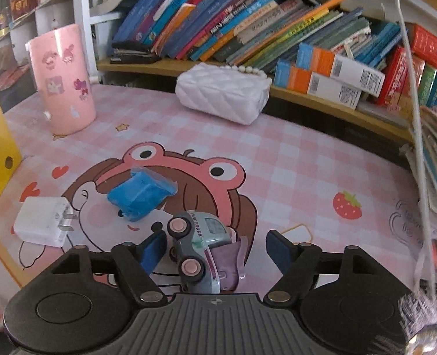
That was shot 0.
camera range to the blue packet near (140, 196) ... 6.7 inches
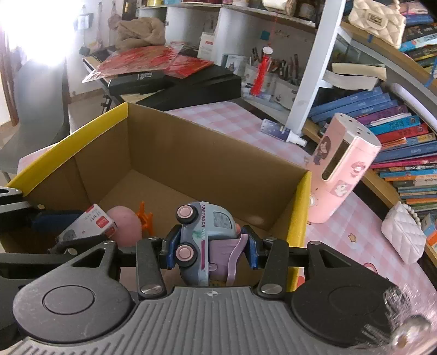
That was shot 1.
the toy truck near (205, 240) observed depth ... 4.4 inches
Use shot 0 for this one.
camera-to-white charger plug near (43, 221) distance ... 5.3 inches
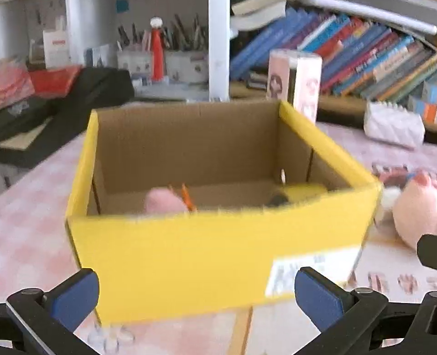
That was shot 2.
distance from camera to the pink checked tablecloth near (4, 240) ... 13.4 inches
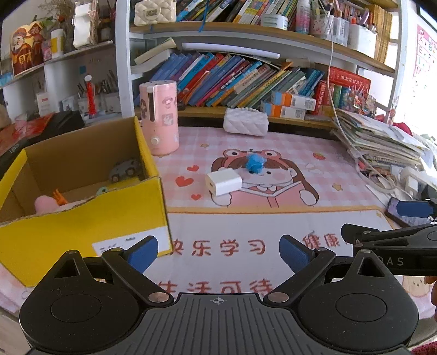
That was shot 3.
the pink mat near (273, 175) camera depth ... 16.0 inches
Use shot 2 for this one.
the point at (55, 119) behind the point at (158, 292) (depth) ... 13.9 inches
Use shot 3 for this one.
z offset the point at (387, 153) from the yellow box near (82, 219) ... 10.6 inches
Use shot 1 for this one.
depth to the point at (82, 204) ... 8.8 inches
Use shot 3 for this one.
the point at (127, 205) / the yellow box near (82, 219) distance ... 1.9 inches
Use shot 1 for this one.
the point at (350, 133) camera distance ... 7.7 inches
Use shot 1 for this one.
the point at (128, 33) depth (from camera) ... 30.5 inches
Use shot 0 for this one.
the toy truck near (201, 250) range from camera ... 4.7 inches
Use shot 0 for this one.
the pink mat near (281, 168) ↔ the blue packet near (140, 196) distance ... 5.9 inches
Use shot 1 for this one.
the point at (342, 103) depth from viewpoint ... 16.0 inches
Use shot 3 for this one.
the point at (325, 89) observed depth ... 23.4 inches
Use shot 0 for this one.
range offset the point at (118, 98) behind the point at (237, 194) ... 5.9 inches
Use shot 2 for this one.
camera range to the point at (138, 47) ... 34.6 inches
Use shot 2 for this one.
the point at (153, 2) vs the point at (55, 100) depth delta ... 11.1 inches
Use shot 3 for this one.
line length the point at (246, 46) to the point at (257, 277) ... 27.5 inches
